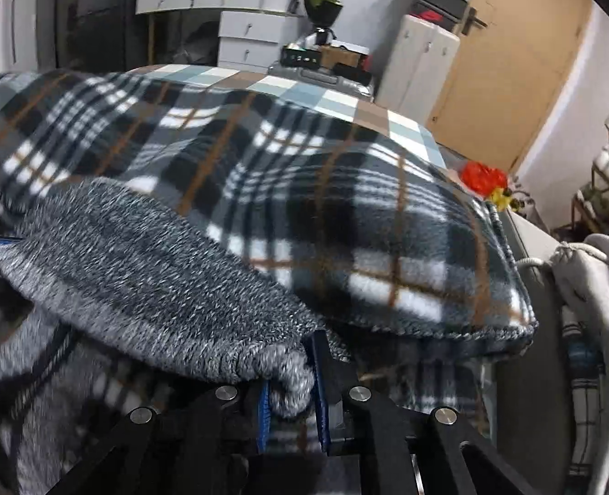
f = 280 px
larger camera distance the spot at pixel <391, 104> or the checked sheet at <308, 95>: spot at pixel <391, 104>
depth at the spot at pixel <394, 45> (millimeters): 1068
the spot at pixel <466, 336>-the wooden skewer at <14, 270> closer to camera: No wooden skewer in view.
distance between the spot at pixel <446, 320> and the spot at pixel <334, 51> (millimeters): 1385
